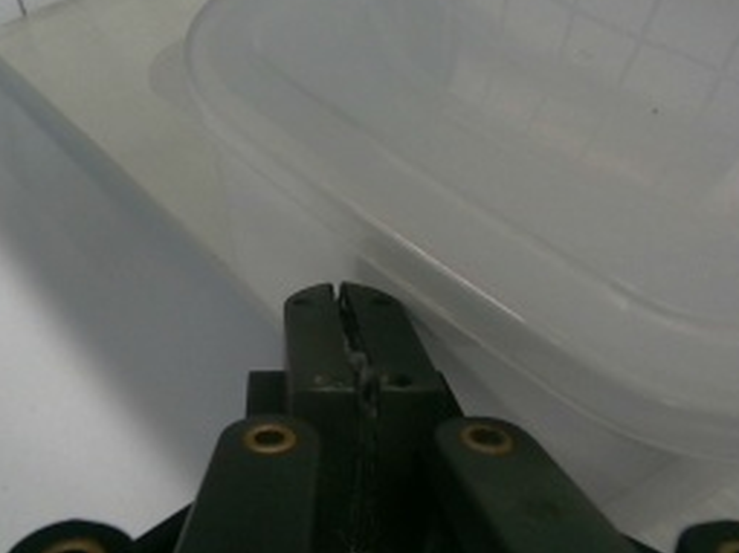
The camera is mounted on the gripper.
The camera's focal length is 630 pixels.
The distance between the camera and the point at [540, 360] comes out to 8.6 centimeters.
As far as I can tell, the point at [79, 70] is 21.4 centimeters from the camera.
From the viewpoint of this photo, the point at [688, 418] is 7.9 centimeters away.
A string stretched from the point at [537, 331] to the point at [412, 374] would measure 1.7 centimeters.
